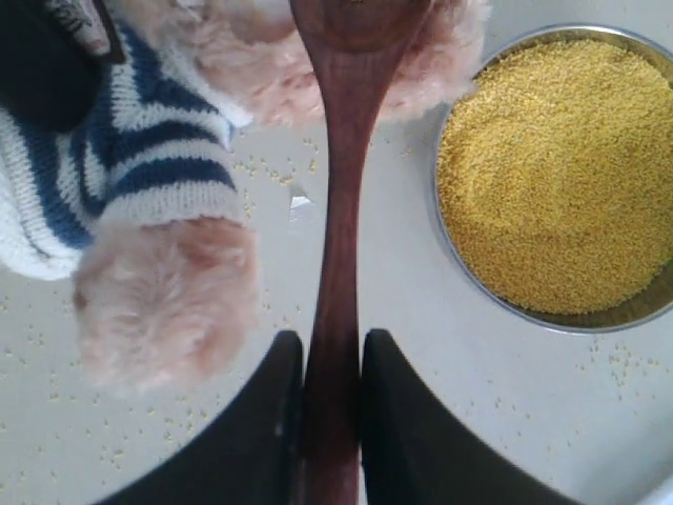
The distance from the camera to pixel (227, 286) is 0.150 m.
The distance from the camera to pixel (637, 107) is 0.253 m.
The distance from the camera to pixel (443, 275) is 0.295 m.
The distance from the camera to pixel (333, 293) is 0.104 m.
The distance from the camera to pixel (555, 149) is 0.258 m.
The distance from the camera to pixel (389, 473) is 0.075 m.
